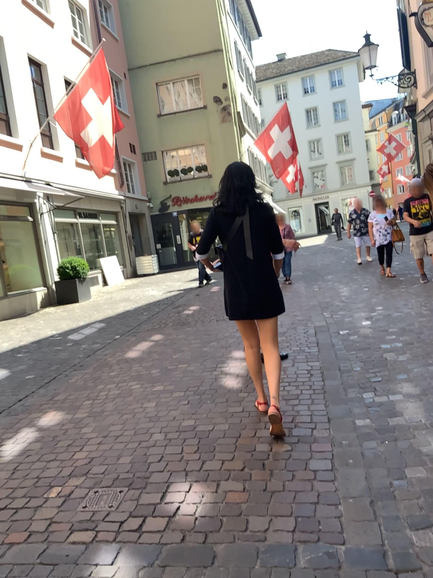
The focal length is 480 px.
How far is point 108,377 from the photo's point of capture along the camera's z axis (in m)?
4.82

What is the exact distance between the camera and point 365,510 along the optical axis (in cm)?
216

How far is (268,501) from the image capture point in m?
2.30

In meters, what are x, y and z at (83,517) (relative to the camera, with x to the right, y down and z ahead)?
(-0.65, 1.11, 2.34)

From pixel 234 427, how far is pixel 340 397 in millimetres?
863

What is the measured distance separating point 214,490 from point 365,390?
1618 millimetres

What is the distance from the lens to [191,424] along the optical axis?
3320 millimetres

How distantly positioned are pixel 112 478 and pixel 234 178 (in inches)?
74.8

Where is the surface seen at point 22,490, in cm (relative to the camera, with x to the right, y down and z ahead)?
(-109, 113, 270)

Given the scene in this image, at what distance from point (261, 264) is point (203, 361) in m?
2.19

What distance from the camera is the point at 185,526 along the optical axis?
2.17m

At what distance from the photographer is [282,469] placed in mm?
2576

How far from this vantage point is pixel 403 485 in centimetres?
230

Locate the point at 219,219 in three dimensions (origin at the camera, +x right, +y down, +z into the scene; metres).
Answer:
(0.01, -0.44, 3.12)

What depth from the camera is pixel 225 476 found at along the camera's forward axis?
2.56m

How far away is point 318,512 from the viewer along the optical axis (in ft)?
7.15
